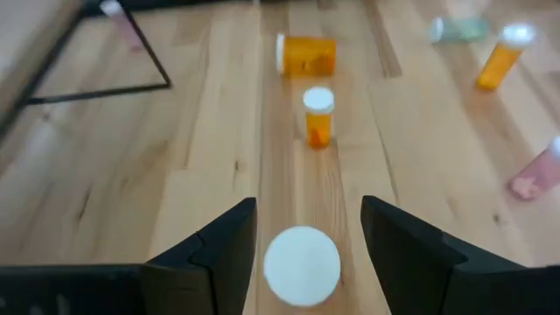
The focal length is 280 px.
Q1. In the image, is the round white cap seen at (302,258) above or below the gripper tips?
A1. Below

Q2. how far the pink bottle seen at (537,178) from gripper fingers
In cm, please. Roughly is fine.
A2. About 23 cm

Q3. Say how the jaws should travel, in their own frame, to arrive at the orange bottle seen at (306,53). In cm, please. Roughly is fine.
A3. Right by 2 cm, then up by 6 cm, then forward by 26 cm

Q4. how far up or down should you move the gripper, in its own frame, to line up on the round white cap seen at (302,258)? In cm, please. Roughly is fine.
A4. Down by 6 cm

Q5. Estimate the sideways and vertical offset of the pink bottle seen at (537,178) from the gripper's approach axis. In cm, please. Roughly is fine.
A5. Right by 19 cm, then down by 4 cm

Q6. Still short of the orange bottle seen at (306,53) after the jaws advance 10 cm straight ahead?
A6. Yes

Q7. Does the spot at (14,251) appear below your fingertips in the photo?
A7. Yes

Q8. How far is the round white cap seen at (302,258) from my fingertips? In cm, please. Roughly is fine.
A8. About 7 cm

